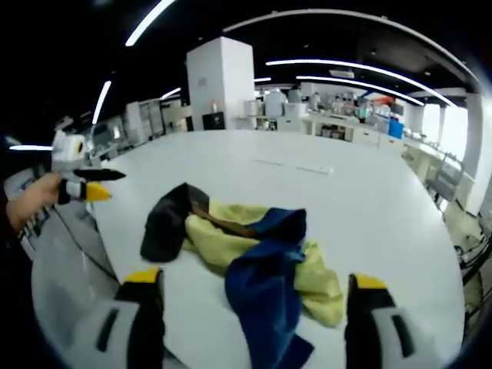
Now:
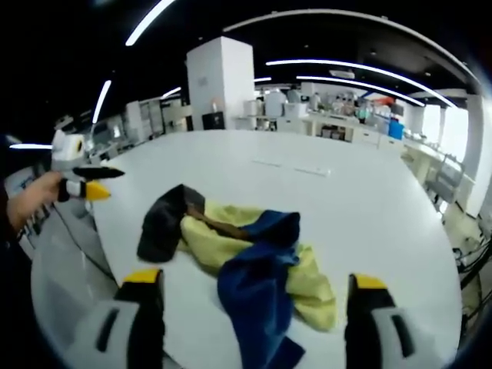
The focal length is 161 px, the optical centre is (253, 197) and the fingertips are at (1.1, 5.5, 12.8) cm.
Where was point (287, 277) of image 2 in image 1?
[295, 273]
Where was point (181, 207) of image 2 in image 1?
[186, 206]
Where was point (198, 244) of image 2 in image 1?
[204, 242]
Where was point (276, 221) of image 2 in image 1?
[281, 218]
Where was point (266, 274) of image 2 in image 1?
[274, 271]
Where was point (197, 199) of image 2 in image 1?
[202, 198]
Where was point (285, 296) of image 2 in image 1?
[293, 293]
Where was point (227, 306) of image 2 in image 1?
[234, 304]
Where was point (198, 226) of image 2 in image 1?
[203, 225]
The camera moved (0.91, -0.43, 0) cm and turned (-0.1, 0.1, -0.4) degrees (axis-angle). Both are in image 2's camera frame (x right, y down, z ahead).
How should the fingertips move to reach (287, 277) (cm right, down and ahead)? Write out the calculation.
In image 1: (295, 273)
Lens distortion: small
With the camera's turn undone = (295, 273) rotated by (0.1, -0.1, 0.4) degrees = (294, 273)
Disparity in x = 294 − 287 = 7 px, too small to triangulate
Depth by eye ≈ 18.7 cm
Right of the camera ≈ 4.5 cm
Down from the camera ≈ 10.3 cm
From the fingertips = (right, down, depth) − fingertips = (4.5, 10.3, 18.7) − (1.1, 5.5, 12.8) = (3.4, 4.8, 5.9) cm
Would the fingertips close on that exact spot? no
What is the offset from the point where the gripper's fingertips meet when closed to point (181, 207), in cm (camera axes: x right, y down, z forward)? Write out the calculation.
In image 1: (186, 206)
Lens distortion: small
With the camera's turn undone = (186, 206) rotated by (0.1, -0.1, 0.4) degrees = (186, 205)
Disparity in x = 186 − 181 = 5 px, too small to triangulate
Depth by eye ≈ 29.4 cm
Right of the camera ≈ -14.0 cm
Down from the camera ≈ 2.1 cm
From the fingertips = (right, down, depth) − fingertips = (-14.0, 2.1, 29.4) − (1.1, 5.5, 12.8) = (-15.1, -3.4, 16.6) cm
Would the fingertips close on that exact spot? no
